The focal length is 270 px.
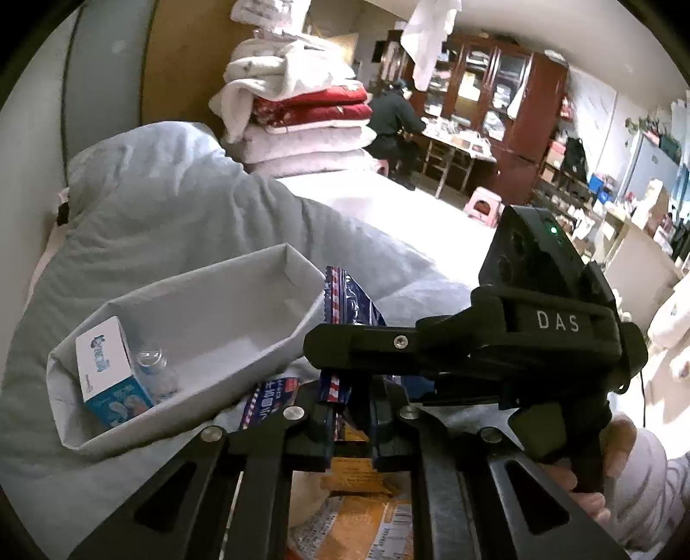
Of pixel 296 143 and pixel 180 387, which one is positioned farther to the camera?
pixel 296 143

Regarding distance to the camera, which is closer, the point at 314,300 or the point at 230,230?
the point at 314,300

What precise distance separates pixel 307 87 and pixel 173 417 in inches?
38.55

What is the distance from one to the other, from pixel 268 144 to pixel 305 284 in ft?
2.483

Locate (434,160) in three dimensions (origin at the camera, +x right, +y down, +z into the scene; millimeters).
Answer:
(879, -1354, 2362)

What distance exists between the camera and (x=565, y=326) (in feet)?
0.200

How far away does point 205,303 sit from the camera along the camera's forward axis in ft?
0.964

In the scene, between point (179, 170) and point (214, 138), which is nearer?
point (179, 170)

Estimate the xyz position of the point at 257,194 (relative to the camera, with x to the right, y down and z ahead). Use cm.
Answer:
(-18.3, -19.9, 48.5)

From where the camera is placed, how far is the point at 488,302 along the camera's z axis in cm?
6.9

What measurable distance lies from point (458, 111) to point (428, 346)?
3.075 metres

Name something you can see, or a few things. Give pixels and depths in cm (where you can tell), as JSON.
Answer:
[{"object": "pale blanket", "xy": [173, 207], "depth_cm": 39.9}, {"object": "orange packet", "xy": [358, 517], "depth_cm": 14.4}, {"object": "grey bin", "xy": [207, 319], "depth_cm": 30.4}, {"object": "small bottle", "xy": [155, 371], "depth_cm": 20.3}, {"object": "blue-and-white box", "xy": [108, 366]}, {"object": "blue snack packet", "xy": [345, 302]}]

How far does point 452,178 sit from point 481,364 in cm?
287.7

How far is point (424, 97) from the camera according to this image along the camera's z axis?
2.338 metres

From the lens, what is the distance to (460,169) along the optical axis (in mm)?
2325

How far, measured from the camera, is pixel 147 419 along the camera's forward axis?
0.144 metres

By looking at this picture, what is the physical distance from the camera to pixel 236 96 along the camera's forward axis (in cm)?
67.6

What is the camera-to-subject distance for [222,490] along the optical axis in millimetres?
50
